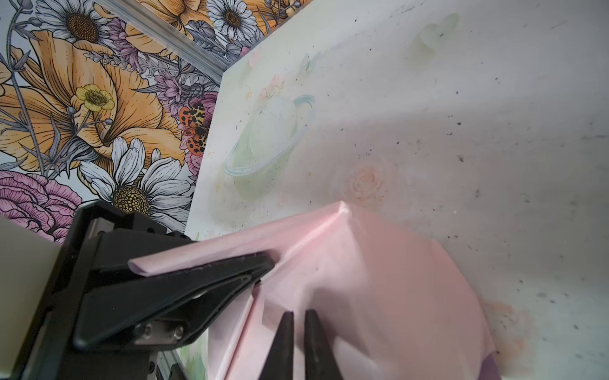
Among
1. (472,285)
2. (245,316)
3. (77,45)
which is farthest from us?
(77,45)

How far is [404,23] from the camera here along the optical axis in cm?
24.6

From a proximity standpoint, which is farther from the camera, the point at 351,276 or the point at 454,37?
the point at 454,37

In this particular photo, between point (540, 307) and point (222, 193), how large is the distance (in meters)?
0.491

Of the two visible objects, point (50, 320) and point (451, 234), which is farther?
point (451, 234)

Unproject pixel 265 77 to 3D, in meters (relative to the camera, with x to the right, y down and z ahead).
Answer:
(-0.071, -0.250, 0.457)

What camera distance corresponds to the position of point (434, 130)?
0.655ft

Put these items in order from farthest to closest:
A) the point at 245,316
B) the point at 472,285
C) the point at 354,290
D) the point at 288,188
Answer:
the point at 288,188, the point at 472,285, the point at 245,316, the point at 354,290

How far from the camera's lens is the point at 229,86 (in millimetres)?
593

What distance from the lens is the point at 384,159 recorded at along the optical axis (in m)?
0.229

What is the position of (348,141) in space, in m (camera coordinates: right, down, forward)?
(0.062, -0.070, 0.268)

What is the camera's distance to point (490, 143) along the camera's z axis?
0.169 m

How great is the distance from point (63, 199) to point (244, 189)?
17.09 inches

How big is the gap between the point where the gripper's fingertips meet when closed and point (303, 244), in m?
0.032

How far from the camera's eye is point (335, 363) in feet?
0.212

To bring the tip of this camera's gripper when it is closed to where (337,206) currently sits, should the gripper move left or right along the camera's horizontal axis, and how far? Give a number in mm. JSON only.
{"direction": "right", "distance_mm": 19}

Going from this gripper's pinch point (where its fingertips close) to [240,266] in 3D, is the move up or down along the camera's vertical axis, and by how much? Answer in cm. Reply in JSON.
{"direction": "up", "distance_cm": 2.1}

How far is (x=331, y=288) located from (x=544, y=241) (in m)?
0.156

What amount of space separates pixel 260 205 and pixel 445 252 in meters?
0.276

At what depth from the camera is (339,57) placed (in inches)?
12.18

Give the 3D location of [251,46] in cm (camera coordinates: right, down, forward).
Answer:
(-13.1, -40.3, 59.0)

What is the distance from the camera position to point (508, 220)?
153mm

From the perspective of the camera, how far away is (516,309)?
14.2 cm

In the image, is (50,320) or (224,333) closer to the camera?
(50,320)

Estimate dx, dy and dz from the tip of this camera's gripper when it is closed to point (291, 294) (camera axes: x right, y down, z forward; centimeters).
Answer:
(-0.3, -0.8, 1.0)

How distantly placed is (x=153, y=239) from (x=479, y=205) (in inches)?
8.82

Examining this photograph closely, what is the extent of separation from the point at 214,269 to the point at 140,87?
2.246ft
